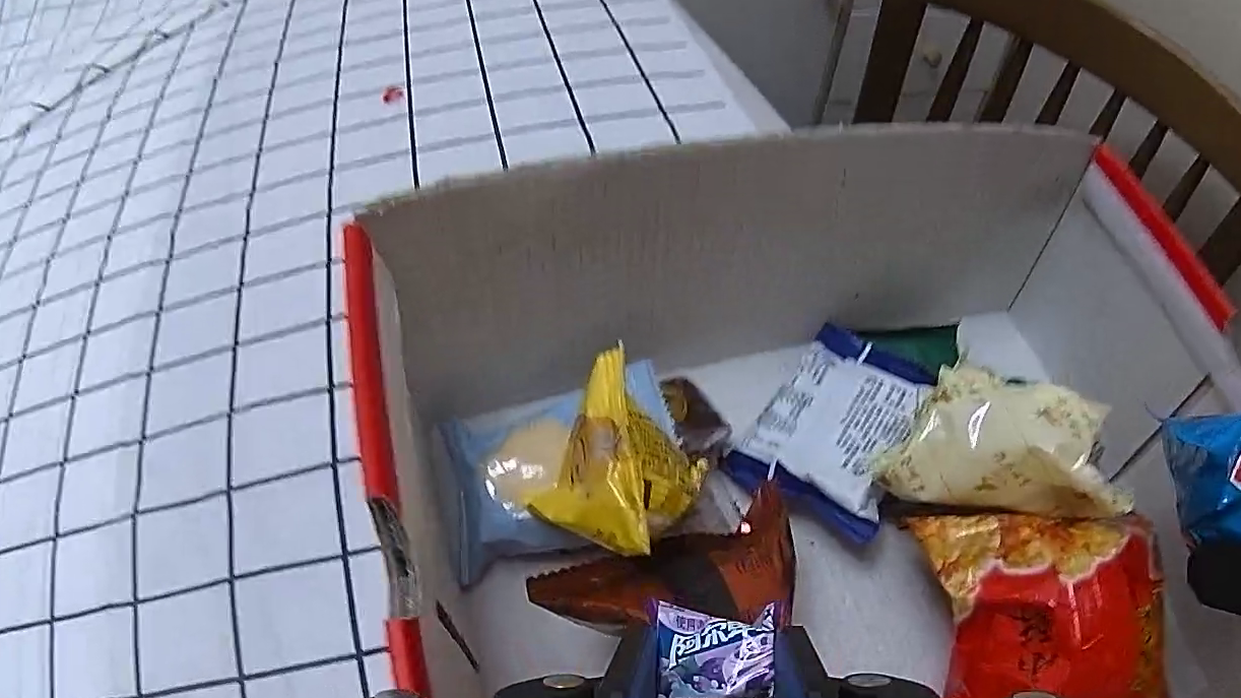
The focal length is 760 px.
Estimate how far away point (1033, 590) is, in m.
0.214
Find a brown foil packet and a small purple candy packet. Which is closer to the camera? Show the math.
Brown foil packet: at (713, 575), depth ≈ 20.3 cm
Small purple candy packet: at (715, 661), depth ≈ 14.2 cm
Comparison: 14.2 < 20.3
Closer: small purple candy packet
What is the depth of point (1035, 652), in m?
0.210
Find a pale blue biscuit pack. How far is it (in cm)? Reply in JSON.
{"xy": [500, 489], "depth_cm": 24.5}
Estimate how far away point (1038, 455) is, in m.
0.219
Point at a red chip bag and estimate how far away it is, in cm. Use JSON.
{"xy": [1058, 611], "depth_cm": 20.7}
